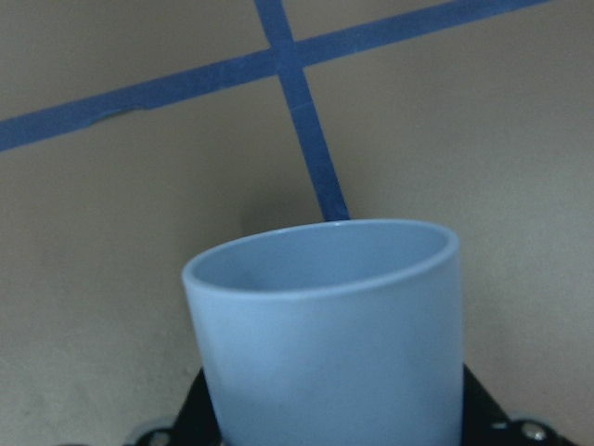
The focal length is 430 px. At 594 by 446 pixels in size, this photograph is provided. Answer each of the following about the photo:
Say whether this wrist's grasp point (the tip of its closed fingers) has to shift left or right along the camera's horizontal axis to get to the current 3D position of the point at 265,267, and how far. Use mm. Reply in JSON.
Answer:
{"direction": "left", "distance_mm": 24}

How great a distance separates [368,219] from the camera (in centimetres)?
16.7

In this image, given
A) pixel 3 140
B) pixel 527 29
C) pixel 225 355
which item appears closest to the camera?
pixel 225 355

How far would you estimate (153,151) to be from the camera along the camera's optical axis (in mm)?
164

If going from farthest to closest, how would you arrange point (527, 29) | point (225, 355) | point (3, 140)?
point (527, 29), point (3, 140), point (225, 355)

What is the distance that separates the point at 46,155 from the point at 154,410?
0.103m

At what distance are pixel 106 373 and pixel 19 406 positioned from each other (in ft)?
0.105

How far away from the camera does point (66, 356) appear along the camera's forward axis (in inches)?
6.26

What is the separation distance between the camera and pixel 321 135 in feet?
0.572

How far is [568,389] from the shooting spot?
0.194 meters

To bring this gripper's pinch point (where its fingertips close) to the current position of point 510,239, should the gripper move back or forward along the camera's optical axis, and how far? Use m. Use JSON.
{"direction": "forward", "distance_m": 0.028}

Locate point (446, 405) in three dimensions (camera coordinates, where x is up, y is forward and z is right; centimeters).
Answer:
(-5.1, 12.0, 4.2)

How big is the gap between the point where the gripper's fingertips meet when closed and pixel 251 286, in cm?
4.6

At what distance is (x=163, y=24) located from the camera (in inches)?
6.45

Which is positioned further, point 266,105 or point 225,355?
point 266,105

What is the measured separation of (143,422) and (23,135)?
0.378 ft

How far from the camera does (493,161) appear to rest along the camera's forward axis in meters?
0.187

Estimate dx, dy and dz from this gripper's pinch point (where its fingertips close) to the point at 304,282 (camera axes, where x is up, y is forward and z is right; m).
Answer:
(0.036, 0.002, -0.010)

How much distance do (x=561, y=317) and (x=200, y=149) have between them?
0.173 metres

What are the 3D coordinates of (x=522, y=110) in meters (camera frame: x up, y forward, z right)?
(0.050, 0.189, 0.098)

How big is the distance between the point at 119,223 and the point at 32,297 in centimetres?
4.1

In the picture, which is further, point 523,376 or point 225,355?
point 523,376

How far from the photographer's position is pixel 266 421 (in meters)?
0.106

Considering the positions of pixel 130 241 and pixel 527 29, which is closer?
pixel 130 241

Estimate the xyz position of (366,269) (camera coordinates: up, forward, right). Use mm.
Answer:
(-17, 163, 26)

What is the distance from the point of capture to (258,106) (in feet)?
0.558
